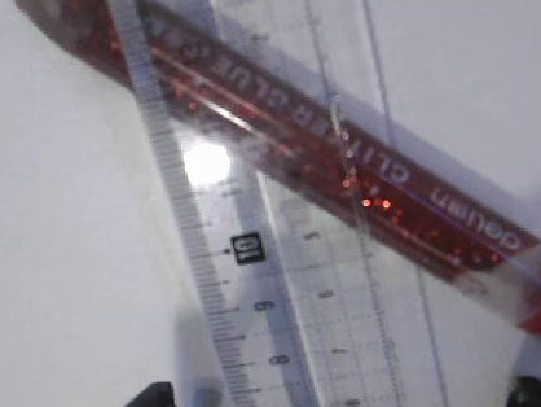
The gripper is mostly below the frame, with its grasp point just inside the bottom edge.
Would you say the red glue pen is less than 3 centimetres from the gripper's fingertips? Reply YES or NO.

NO

